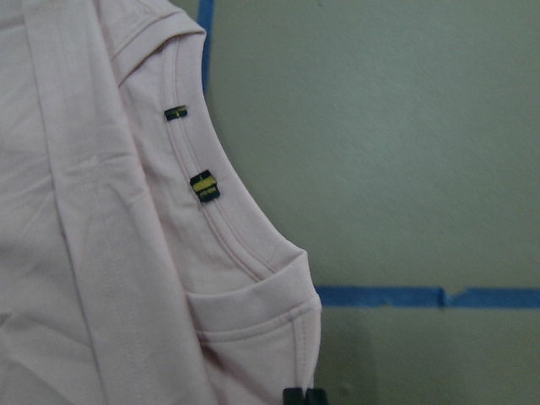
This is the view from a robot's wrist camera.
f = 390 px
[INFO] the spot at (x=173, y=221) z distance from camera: 8.0 inches
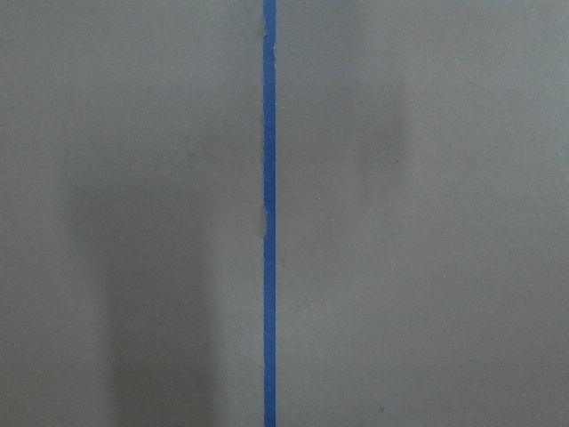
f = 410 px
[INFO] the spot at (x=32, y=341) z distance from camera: 13.5 inches
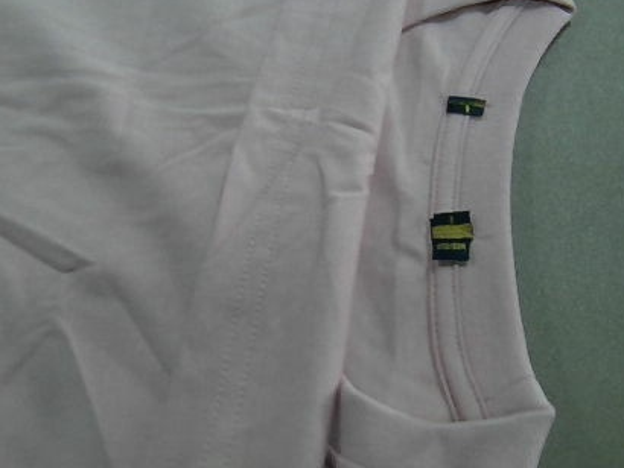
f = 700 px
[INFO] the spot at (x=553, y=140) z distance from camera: 8.9 inches
